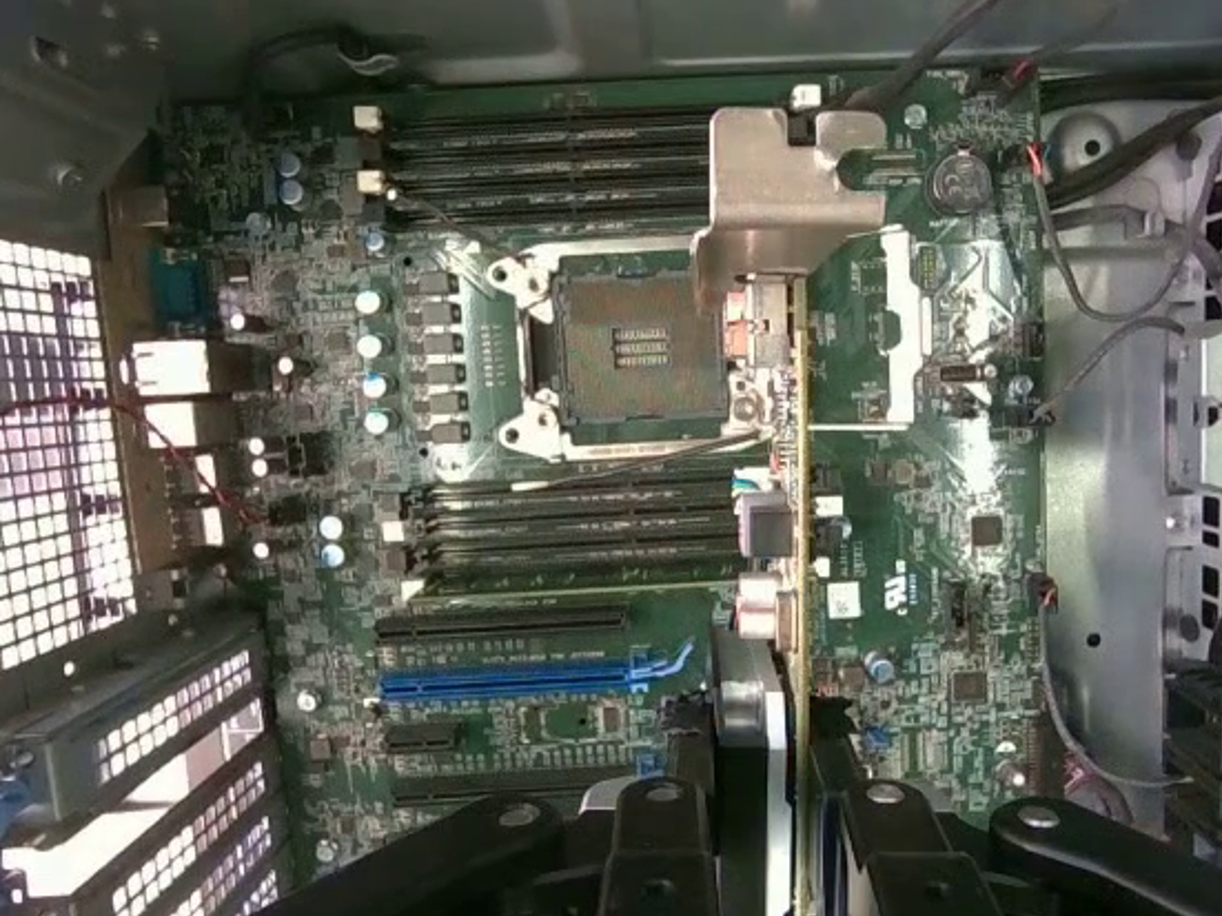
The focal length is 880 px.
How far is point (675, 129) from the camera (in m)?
0.30
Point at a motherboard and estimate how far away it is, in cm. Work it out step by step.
Position in the image: (540, 466)
Opposite edges: (175, 493), (1039, 451)
Apparent size = √((1039 − 175)² + (493 − 451)²) = 865 px
Physical size ≈ 30.0 cm
Depth = focal length × physical size / apparent size = 880 × 30.0 / 865 = 30.5 cm
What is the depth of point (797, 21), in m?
0.26
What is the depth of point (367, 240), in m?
0.29
